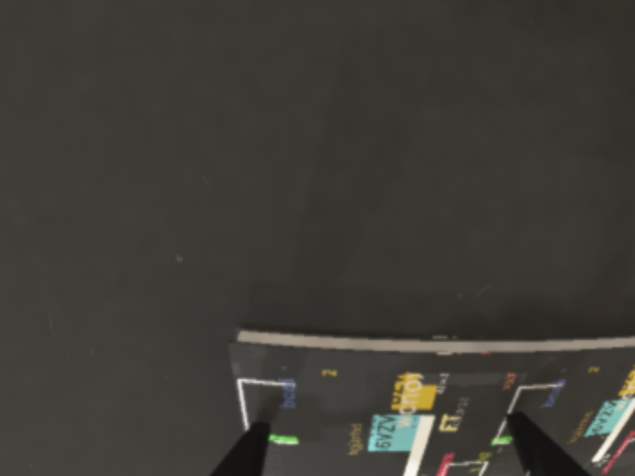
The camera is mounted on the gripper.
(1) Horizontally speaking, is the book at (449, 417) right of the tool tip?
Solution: Yes.
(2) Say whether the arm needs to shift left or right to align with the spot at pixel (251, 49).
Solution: Left.
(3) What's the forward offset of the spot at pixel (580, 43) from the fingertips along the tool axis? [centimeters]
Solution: 0.9 centimeters.
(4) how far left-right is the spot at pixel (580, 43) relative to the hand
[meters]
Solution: 0.049 meters right.
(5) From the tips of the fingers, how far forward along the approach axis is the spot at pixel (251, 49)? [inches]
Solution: 0.3 inches.
